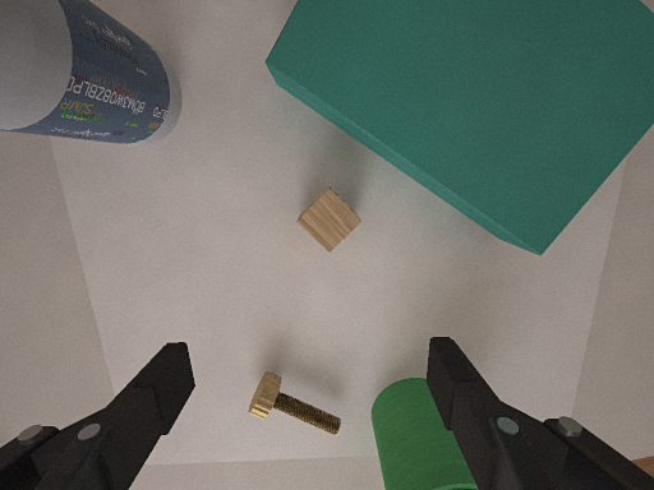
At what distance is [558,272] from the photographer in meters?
0.210

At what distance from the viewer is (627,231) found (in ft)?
0.674

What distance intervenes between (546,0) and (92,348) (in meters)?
0.339

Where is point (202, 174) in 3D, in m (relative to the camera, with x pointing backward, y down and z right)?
(-0.188, -0.045, -0.078)

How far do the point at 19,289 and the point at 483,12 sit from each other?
322 mm

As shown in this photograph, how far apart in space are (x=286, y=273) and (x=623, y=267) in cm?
23.8

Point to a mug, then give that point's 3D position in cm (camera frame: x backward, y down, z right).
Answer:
(417, 440), at (-18.1, 11.8, 5.4)

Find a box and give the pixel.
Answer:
[482,96]

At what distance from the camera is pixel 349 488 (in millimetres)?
260

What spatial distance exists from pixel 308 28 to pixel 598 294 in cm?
25.8

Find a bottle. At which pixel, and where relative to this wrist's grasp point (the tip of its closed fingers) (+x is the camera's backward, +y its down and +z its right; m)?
(82, 75), offset (0.010, -0.105, -0.079)

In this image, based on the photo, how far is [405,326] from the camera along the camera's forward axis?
0.218 metres

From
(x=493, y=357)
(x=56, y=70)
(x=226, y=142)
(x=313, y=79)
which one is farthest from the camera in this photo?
(x=493, y=357)

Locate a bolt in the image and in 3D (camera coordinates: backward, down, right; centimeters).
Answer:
[289, 406], at (-21.2, 11.5, -2.7)

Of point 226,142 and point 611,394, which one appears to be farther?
point 611,394

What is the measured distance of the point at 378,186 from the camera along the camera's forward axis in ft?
0.631

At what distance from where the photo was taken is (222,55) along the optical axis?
6.76 inches

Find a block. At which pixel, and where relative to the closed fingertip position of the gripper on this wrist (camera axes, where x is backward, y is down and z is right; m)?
(328, 220), offset (-0.055, -0.060, 0.008)

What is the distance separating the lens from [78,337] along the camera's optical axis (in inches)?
8.59

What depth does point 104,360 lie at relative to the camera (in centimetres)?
22.3

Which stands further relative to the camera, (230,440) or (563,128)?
(230,440)

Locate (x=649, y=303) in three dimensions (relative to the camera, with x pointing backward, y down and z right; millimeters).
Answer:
(-220, 43, 237)
